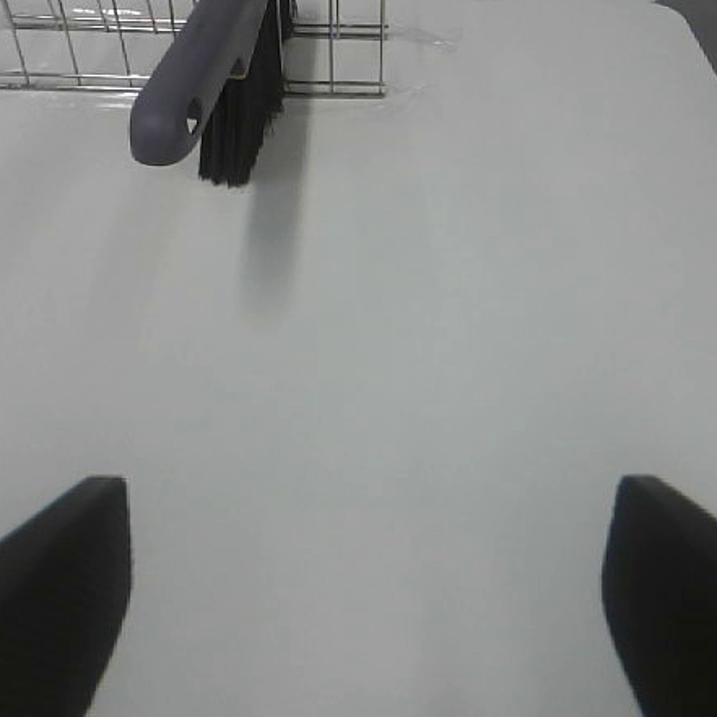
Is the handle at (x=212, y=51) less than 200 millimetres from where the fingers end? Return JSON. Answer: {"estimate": false}
